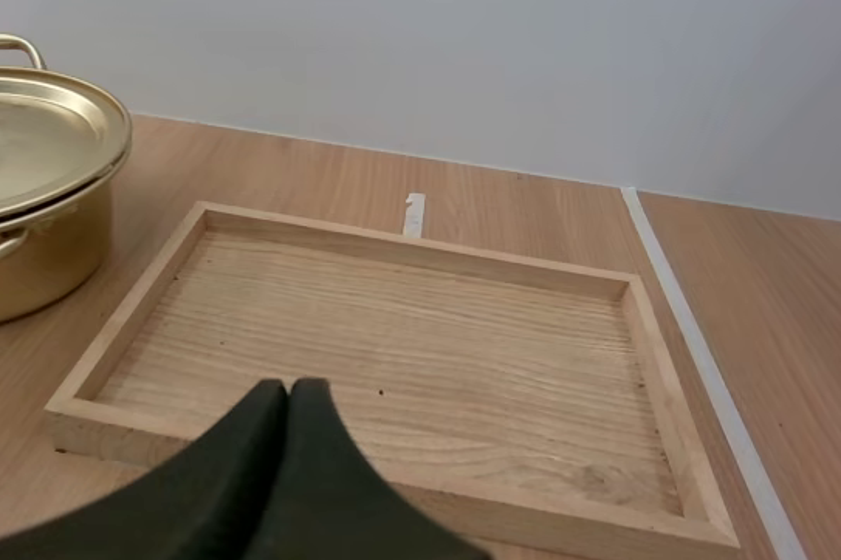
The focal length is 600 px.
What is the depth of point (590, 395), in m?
0.28
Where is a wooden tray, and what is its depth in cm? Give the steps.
Position in the image: (505, 384)
Endpoints: (109, 320), (696, 433)
Size in the image = √((696 − 109)² + (433 − 320)²) = 598 px
Physical size ≈ 26.0 cm
Depth = focal length × physical size ÷ size in the image = 600 × 26.0 ÷ 598 = 26.1 cm
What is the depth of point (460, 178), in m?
0.46
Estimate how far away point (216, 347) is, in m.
0.28
